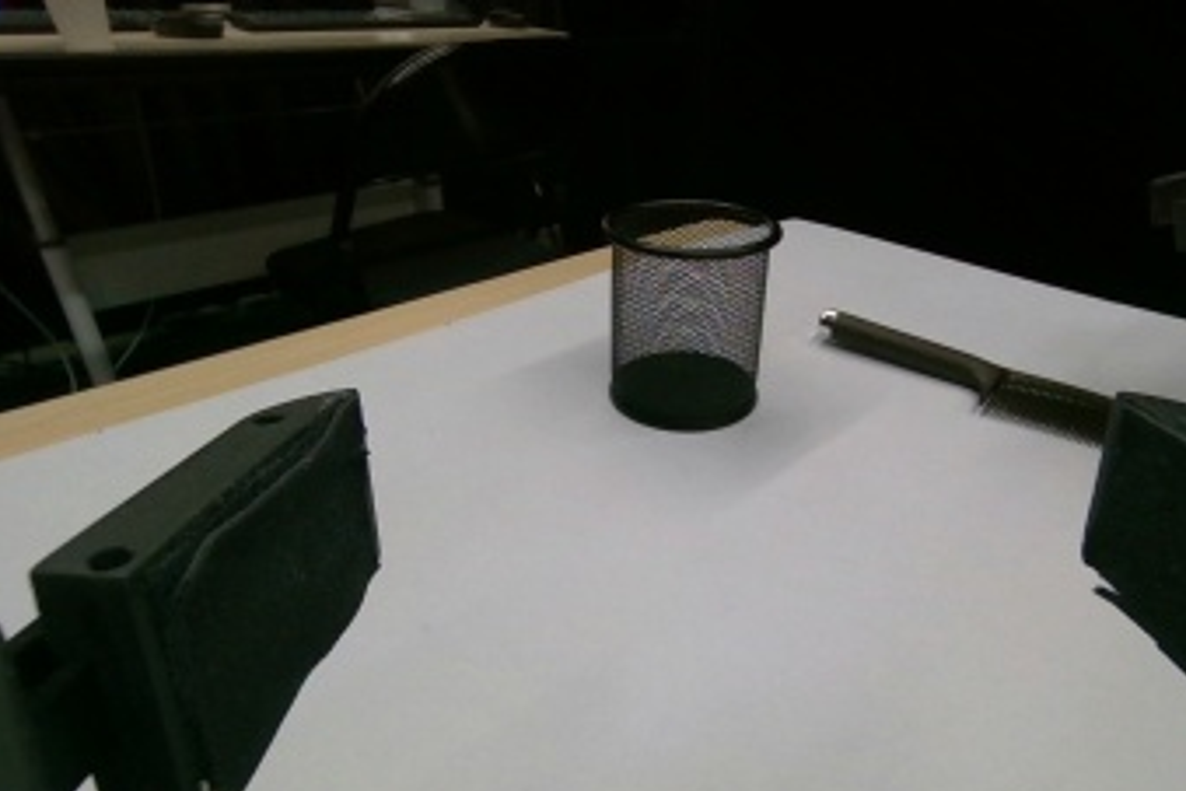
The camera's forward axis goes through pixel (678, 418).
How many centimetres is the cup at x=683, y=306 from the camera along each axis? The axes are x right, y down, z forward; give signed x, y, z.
(0.3, -5.4, 36.2)
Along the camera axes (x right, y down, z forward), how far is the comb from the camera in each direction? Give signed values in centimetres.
(20.5, -0.8, 42.3)
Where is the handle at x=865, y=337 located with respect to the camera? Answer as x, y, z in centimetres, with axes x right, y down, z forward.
(11.8, -5.1, 47.7)
